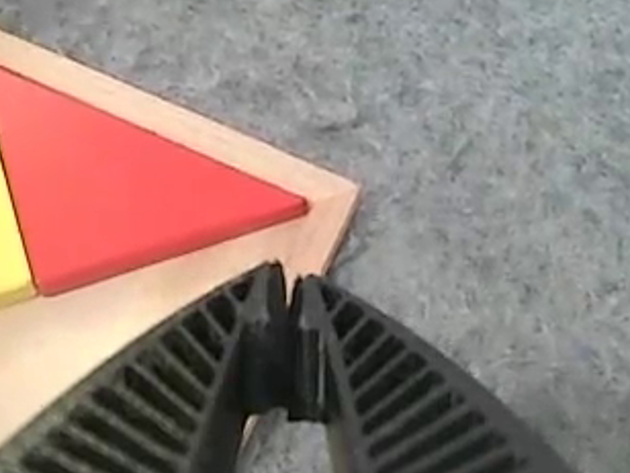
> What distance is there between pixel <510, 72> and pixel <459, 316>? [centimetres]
It comes to 8.0 centimetres.
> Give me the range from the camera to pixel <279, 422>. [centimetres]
The depth is 22.5 centimetres.
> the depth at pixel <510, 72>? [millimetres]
It's 272 millimetres away.
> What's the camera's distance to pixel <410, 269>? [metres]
Around 0.243 metres.
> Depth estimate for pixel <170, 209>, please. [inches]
Somewhere near 9.3 inches.
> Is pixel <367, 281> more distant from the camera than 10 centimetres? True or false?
True.
